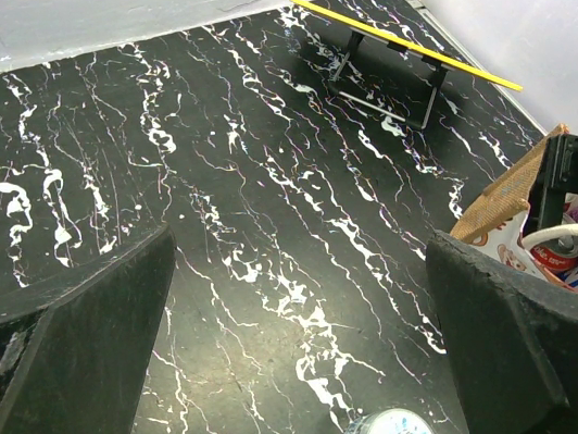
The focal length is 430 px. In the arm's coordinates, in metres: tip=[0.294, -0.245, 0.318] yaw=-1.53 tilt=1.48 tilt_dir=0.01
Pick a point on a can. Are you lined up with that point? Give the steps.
Can: pixel (396, 425)
Where the gripper would land if it went straight down: (229, 387)
Offset right in the image ≈ 0.131 m
Offset up in the image ≈ -0.034 m
Image right, in the arm's axes = (cos(yaw), sin(yaw)) = (cos(-1.53), sin(-1.53)) = (0.041, -0.999)
Image up, in the arm's axes = (-sin(yaw), cos(yaw)) = (0.999, 0.041)
Move = offset right × image right + offset up × image up = 0.131 × (0.041, -0.999) + (-0.034) × (0.999, 0.041) = (-0.029, -0.132) m
Target = tip + move = (0.294, -0.245) + (-0.029, -0.132) = (0.265, -0.377) m
Length of the move = √((-0.029)² + (-0.132)²) = 0.135 m
Lined up (within 0.02 m)? 0.135 ≥ 0.02, so no
